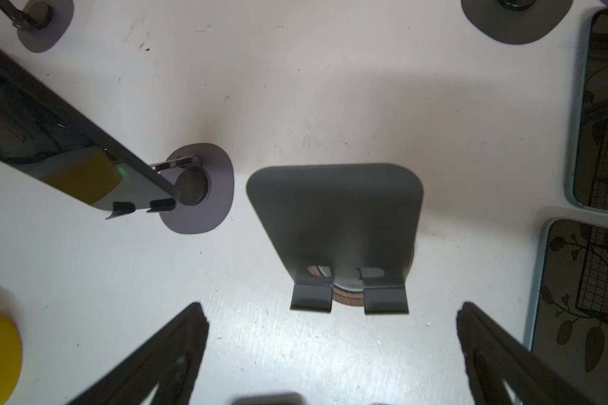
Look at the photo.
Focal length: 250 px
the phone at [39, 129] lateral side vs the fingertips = left
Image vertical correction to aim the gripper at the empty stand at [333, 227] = up
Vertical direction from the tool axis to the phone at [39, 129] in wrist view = up
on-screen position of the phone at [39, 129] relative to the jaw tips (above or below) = above
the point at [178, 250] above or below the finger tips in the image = above
